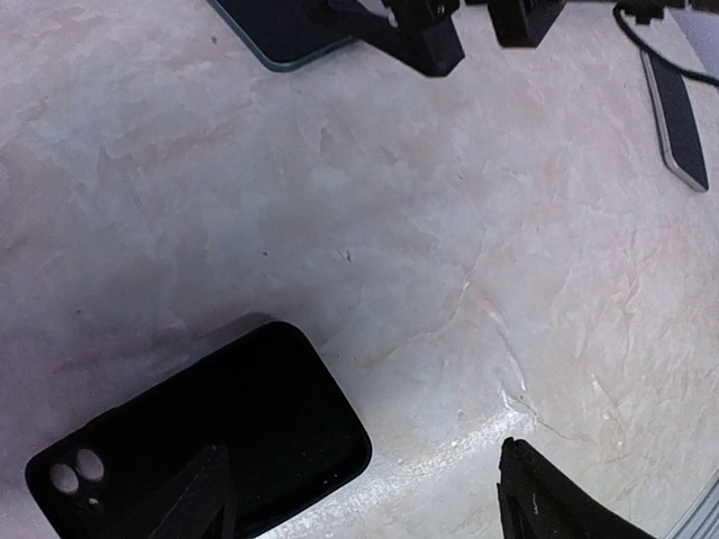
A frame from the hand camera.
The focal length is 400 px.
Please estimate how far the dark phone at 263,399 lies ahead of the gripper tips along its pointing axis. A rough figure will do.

Still 5 cm.

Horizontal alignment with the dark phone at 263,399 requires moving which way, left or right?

That's left.

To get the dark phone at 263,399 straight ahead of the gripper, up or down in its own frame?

You'd move down.

